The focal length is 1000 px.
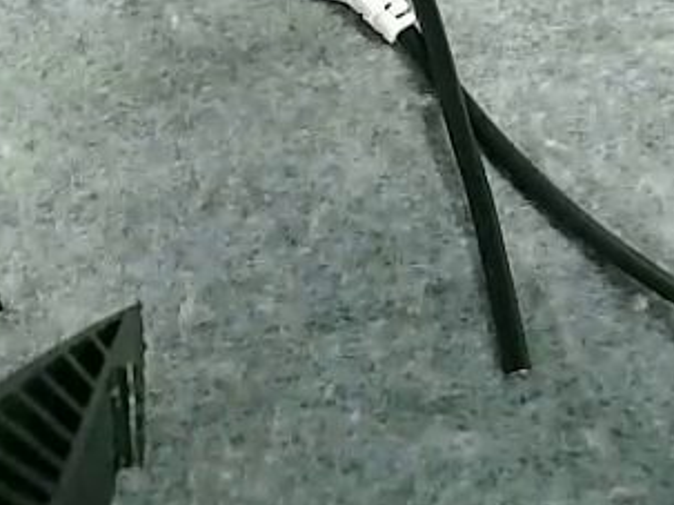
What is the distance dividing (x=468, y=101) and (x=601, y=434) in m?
0.077

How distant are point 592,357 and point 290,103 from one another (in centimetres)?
8.6

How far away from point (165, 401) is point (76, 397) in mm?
91

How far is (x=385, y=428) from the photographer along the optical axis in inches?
8.06

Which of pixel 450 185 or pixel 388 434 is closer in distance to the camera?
pixel 388 434

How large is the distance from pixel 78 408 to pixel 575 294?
13.0cm

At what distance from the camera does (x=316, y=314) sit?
215 millimetres

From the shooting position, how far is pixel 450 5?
0.246 metres

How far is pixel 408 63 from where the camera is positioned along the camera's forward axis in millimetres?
240

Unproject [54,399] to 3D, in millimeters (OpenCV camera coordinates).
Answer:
(-32, 17, 112)

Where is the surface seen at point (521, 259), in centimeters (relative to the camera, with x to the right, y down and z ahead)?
(3.8, 0.1, 22.0)

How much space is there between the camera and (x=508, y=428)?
0.674 ft

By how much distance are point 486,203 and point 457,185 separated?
1.0 centimetres

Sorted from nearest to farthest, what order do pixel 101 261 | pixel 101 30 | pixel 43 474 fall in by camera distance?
pixel 43 474, pixel 101 261, pixel 101 30

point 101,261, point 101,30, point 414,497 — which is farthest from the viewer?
point 101,30

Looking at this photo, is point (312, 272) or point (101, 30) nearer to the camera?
point (312, 272)

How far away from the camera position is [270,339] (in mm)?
212

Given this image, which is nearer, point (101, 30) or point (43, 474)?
point (43, 474)

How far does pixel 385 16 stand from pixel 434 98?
0.023 metres

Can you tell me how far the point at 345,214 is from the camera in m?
0.224

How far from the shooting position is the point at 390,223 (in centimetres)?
22.3

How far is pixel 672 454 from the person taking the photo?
20.4 cm

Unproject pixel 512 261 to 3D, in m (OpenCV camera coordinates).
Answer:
(0.037, 0.002, 0.220)
